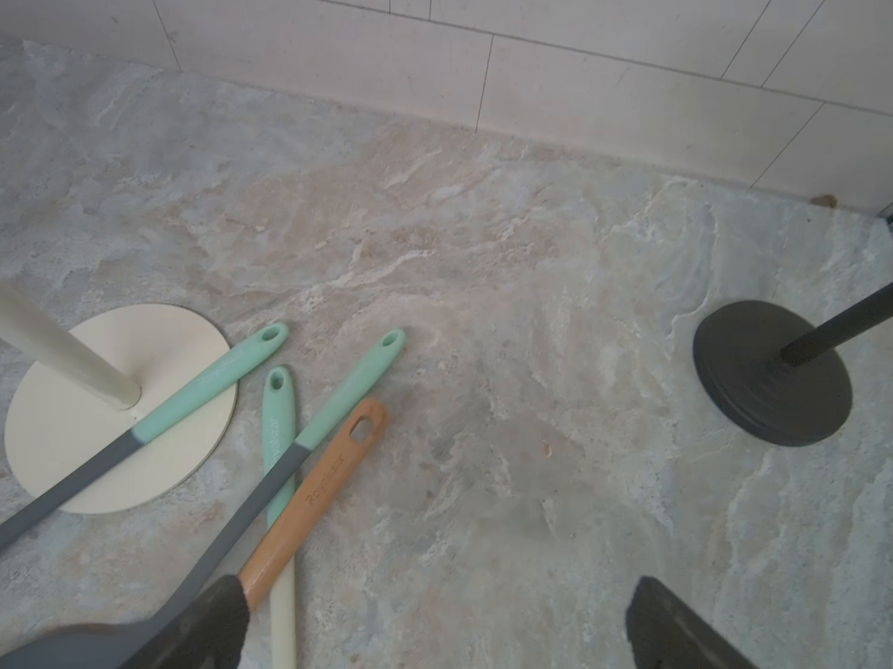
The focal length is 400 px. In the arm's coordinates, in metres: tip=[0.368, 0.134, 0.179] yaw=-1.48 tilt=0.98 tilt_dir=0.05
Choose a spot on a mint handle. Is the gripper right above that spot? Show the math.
Mint handle: pixel (254, 350)
Going straight down, the gripper lands at: (417, 602)
Gap right in the image ≈ -0.120 m
Gap up in the image ≈ 0.146 m
Image right, in the arm's axes = (cos(yaw), sin(yaw)) = (cos(-1.48), sin(-1.48)) = (0.091, -0.996)
Image up, in the arm's axes = (-sin(yaw), cos(yaw)) = (0.996, 0.091)
Move = gap right × image right + gap up × image up = -0.120 × (0.091, -0.996) + 0.146 × (0.996, 0.091) = (0.134, 0.133) m
New position = tip + move = (0.368, 0.134) + (0.134, 0.133) = (0.502, 0.267) m
Distance to move = √(0.134² + 0.133²) = 0.189 m
Lined up (within 0.02 m)? 0.189 ≥ 0.02, so no
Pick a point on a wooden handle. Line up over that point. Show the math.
Wooden handle: pixel (346, 452)
Going straight down, the gripper lands at: (417, 602)
Gap right in the image ≈ -0.045 m
Gap up in the image ≈ 0.070 m
Image right, in the arm's axes = (cos(yaw), sin(yaw)) = (cos(-1.48), sin(-1.48)) = (0.091, -0.996)
Image up, in the arm's axes = (-sin(yaw), cos(yaw)) = (0.996, 0.091)
Move = gap right × image right + gap up × image up = -0.045 × (0.091, -0.996) + 0.070 × (0.996, 0.091) = (0.066, 0.051) m
New position = tip + move = (0.368, 0.134) + (0.066, 0.051) = (0.434, 0.185) m
Distance to move = √(0.066² + 0.051²) = 0.083 m
Already lined up (within 0.02 m)? 0.083 ≥ 0.02, so no
